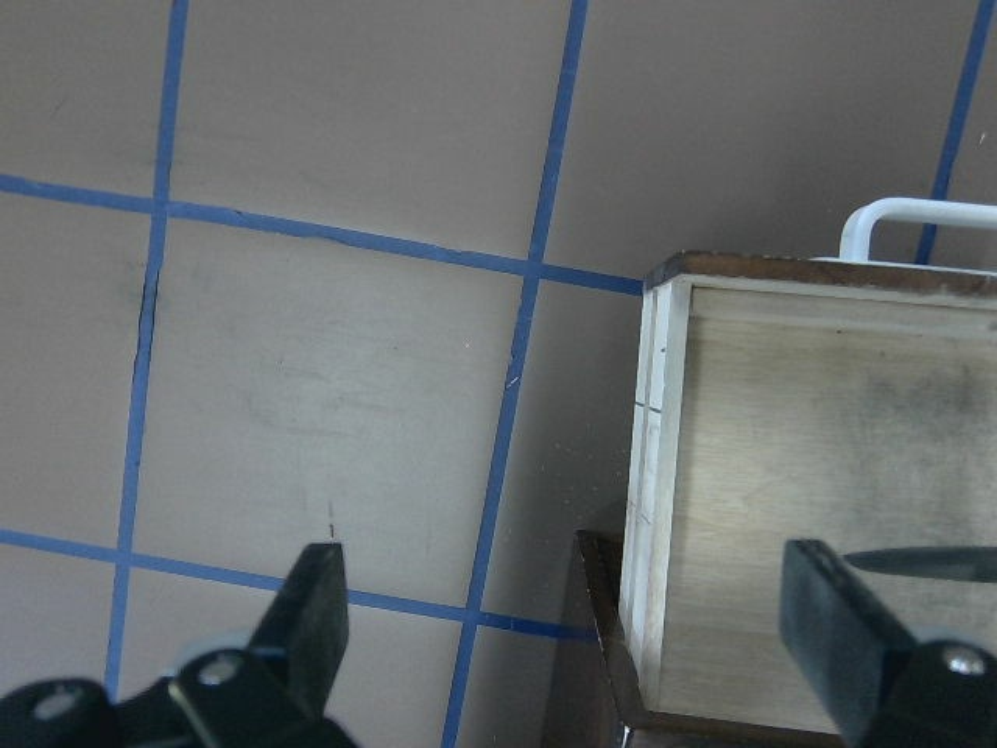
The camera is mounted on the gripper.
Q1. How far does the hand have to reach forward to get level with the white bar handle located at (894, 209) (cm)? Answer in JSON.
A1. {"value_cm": 22.8}

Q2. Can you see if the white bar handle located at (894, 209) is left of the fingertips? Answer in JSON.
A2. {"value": false}

